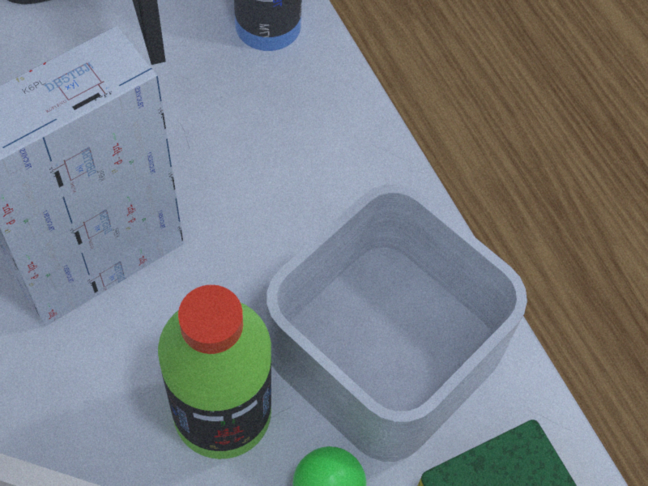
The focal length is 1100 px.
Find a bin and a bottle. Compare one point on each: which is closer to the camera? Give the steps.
Bin: pixel (391, 320), depth ≈ 66.1 cm
Bottle: pixel (217, 373), depth ≈ 52.5 cm
Compare the depths: 52.5 < 66.1
Closer: bottle
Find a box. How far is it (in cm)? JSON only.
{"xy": [84, 174], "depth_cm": 55.4}
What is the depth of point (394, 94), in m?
1.56
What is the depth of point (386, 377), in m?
0.64
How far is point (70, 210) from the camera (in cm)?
57.1
